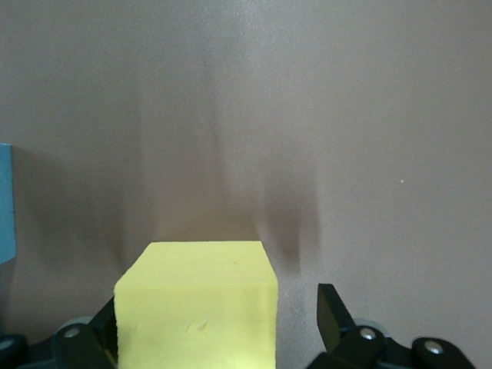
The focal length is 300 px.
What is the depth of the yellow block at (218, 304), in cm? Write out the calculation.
Real span ~ 5.8 cm
Edges: (114, 304), (277, 304)
Apparent span = 277 - 114 = 163 px
Depth = focal length * real span / apparent span = 300 * 5.8 / 163 = 10.7 cm
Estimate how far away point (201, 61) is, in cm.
16.1
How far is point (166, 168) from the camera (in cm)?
16.4
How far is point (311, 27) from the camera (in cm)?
16.5
